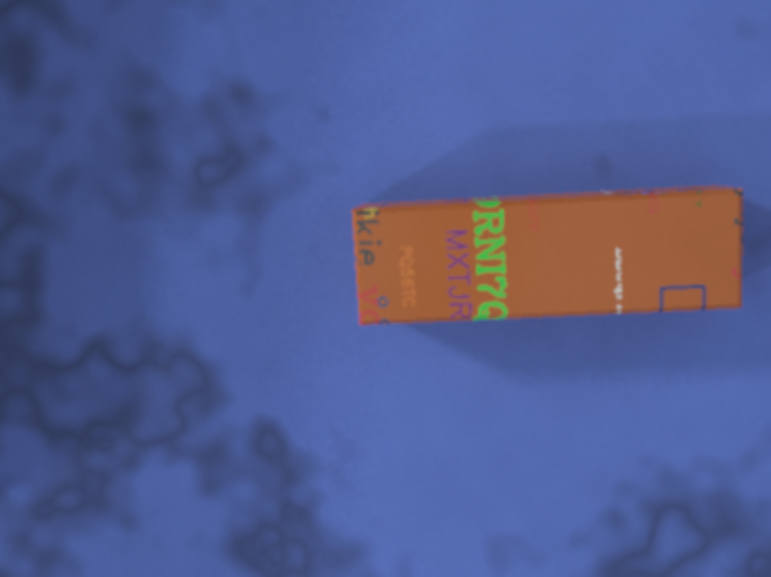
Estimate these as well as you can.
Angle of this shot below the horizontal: 80°
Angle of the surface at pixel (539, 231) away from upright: 90°
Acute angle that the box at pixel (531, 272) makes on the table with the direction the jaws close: 4°
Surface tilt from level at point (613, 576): 0°
